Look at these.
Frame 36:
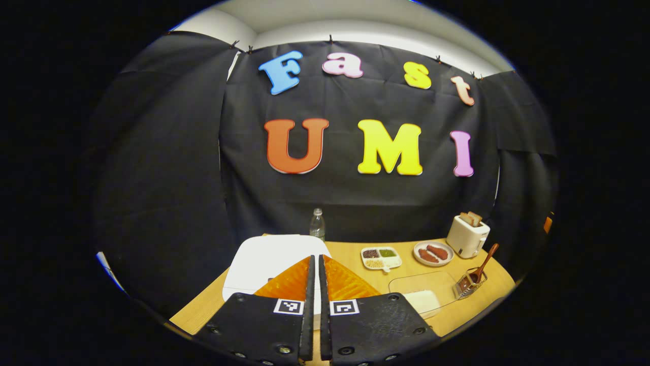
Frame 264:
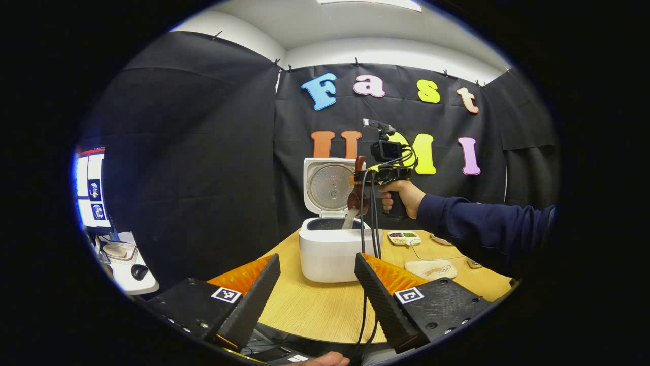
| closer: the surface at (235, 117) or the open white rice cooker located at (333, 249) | The open white rice cooker located at (333, 249). |
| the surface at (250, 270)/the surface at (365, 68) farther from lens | The surface at (365, 68). |
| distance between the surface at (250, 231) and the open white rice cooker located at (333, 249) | 68 cm. |
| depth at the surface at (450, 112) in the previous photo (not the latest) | 61 cm. |
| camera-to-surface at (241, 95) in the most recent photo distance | 72 cm. |
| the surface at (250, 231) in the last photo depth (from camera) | 84 cm. |
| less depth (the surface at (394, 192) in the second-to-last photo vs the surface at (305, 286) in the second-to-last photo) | The surface at (305, 286) in the second-to-last photo. |
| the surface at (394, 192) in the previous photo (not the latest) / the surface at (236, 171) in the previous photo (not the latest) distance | 80 cm. |
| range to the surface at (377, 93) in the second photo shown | 88 cm. |
